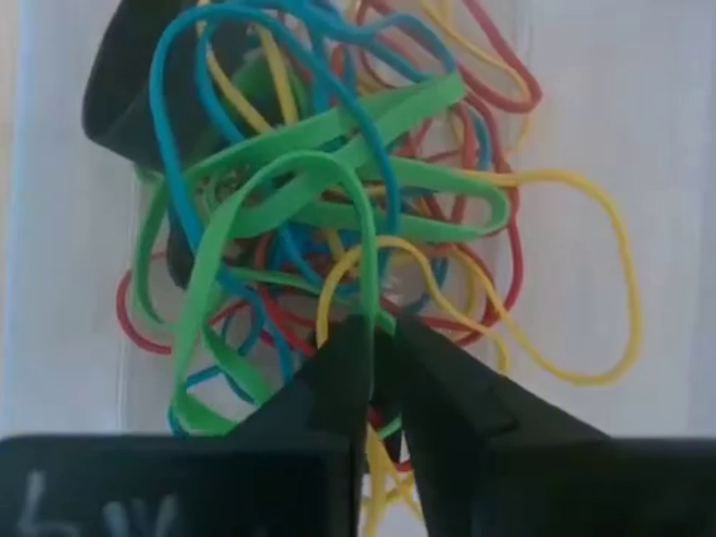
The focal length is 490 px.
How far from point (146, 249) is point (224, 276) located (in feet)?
0.092

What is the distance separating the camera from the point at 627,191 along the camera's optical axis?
17.4cm

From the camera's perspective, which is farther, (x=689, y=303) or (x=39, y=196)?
(x=689, y=303)

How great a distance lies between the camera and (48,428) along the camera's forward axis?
0.138 m

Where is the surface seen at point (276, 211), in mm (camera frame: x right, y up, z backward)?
(-17, 12, -102)

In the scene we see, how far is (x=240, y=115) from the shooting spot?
0.348 feet

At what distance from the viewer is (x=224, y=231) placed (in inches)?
3.89

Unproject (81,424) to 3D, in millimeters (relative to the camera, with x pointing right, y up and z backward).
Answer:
(-83, -47, -140)

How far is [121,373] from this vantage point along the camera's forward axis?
141 millimetres

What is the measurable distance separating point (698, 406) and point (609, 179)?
0.090 metres

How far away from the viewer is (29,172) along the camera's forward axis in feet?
0.439

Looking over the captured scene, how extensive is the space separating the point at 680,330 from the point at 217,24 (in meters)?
0.182

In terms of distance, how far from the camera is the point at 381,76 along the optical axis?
0.138 metres

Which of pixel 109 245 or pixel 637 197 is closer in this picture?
pixel 109 245

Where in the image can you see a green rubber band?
(300, 172)

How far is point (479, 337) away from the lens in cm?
16.0

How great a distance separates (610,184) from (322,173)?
11.8 centimetres

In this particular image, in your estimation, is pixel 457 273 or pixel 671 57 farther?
pixel 671 57
